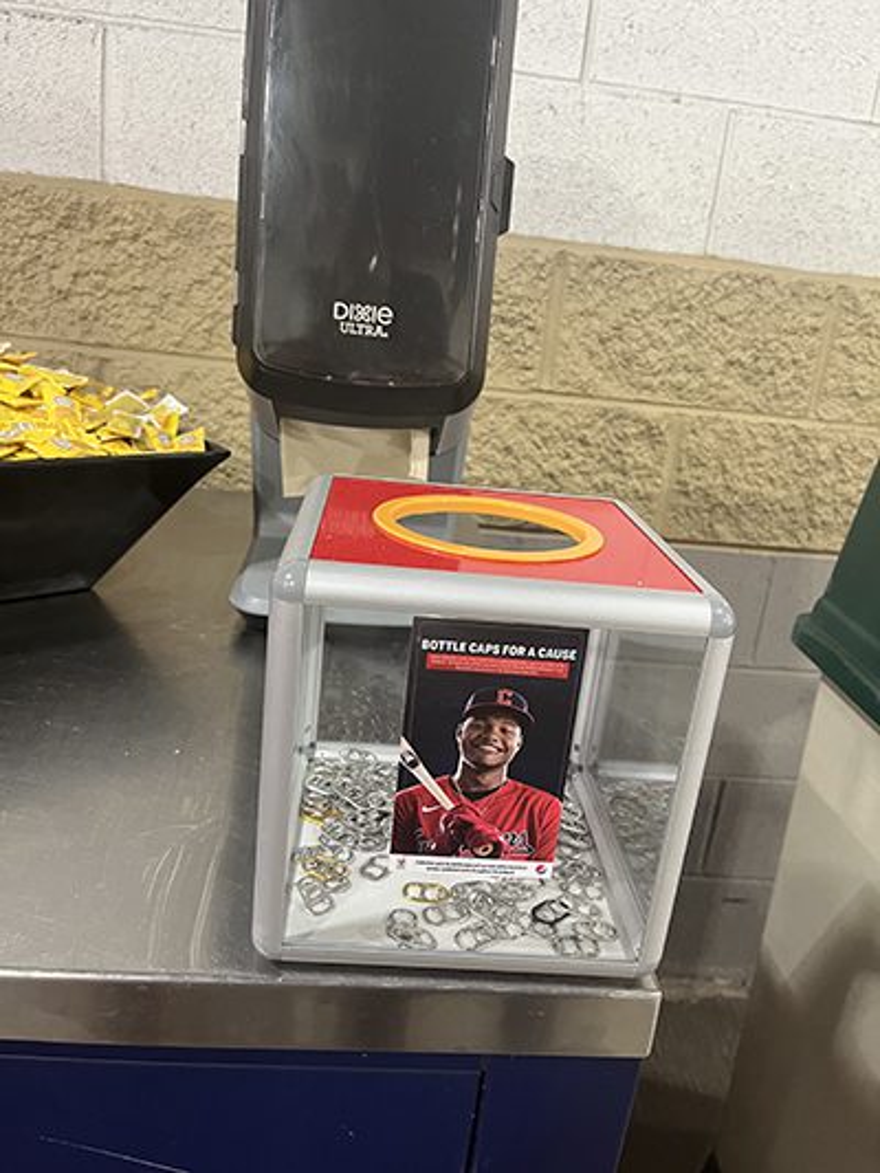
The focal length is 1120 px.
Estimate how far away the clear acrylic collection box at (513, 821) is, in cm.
52.8
